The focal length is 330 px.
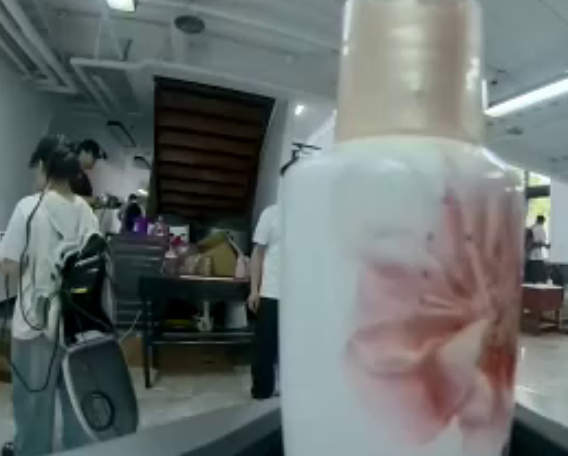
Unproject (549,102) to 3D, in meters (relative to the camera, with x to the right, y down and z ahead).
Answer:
(2.775, -1.470, 2.726)

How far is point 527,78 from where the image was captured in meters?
2.373

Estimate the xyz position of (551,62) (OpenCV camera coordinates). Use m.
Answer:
(2.139, -1.491, 2.037)

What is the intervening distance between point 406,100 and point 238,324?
3465 millimetres

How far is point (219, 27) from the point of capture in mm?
2732

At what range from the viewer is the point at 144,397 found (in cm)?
235.5

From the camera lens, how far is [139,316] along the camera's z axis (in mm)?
3056

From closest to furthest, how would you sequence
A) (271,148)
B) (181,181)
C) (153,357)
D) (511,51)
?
(511,51) → (153,357) → (271,148) → (181,181)

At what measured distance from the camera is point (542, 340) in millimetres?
3626

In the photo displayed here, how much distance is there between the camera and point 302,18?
242.6 centimetres

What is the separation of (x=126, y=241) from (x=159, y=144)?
5.001 ft

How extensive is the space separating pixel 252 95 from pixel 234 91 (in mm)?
196

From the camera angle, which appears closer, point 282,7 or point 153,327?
point 282,7

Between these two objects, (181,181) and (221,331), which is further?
(181,181)

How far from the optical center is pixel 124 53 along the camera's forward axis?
300.4 centimetres

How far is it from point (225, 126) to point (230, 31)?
4.409 feet

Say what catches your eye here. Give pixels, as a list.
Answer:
- bottle (401, 344)

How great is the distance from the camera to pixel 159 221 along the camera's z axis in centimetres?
350.5
